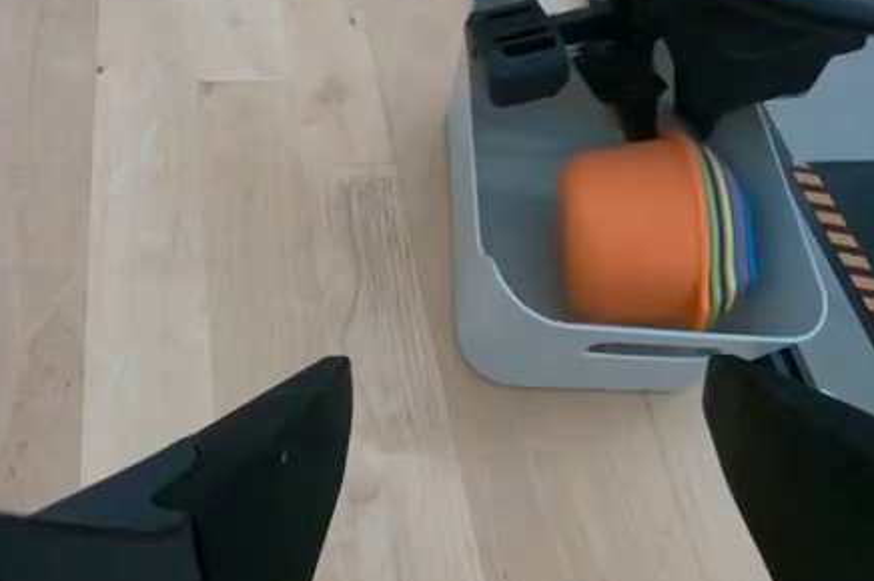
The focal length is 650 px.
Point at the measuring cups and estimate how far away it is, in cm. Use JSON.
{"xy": [632, 237], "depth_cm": 25.8}
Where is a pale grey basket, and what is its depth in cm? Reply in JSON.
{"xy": [622, 357], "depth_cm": 26.0}
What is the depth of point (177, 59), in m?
0.334
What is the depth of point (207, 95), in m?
0.328
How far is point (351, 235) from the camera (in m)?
0.310
